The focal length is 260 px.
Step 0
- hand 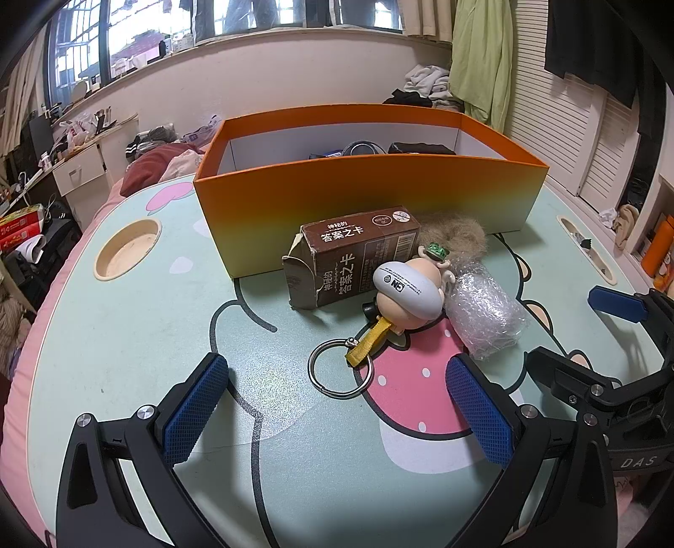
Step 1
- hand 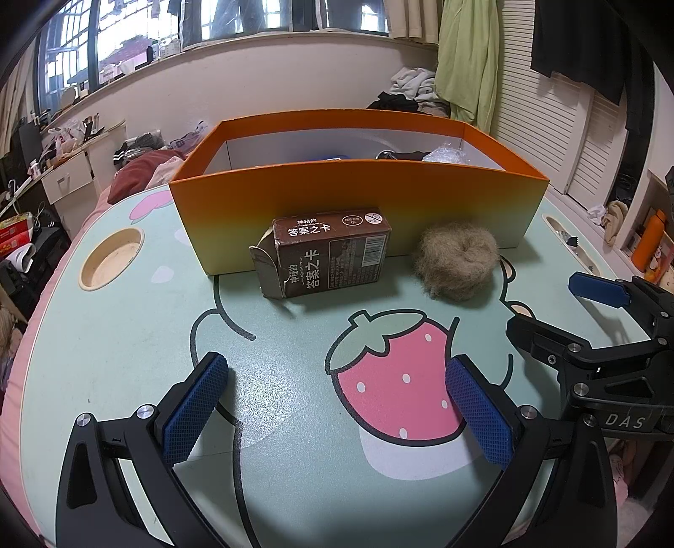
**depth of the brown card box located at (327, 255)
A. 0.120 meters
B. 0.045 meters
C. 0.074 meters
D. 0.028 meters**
A

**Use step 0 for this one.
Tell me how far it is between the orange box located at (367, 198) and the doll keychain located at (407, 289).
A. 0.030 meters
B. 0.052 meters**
B

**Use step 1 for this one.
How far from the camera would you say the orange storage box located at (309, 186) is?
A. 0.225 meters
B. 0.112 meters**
B

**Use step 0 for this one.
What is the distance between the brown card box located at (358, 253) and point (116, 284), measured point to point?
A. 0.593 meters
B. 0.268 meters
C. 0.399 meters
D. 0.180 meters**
D

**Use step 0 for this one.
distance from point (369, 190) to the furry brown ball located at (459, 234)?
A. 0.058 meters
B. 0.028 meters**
A

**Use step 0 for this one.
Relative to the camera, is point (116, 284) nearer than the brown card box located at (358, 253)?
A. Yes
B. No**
B

